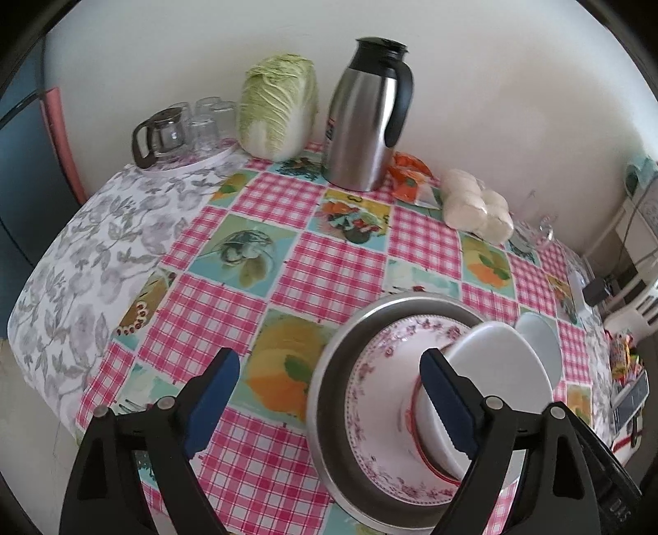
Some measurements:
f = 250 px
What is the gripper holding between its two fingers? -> The gripper is not holding anything between its fingers.
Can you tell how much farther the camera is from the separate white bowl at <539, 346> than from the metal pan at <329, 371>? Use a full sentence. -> Relative to the metal pan at <329, 371>, the separate white bowl at <539, 346> is further back by 6.7 centimeters.
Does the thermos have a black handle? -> Yes, the thermos has a black handle.
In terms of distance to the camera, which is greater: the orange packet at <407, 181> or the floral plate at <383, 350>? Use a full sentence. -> In this photo, of the orange packet at <407, 181> and the floral plate at <383, 350>, the more distant one is the orange packet.
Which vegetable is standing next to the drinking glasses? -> A pale green cabbage
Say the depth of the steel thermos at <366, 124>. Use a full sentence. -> Looking through the camera, the steel thermos at <366, 124> is about 33.1 centimeters away.
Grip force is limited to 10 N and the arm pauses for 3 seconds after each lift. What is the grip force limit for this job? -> 10 N
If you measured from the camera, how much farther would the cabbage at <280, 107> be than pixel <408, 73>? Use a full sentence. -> The distance from the camera to the cabbage at <280, 107> exceeds that to pixel <408, 73> by 10.1 centimeters.
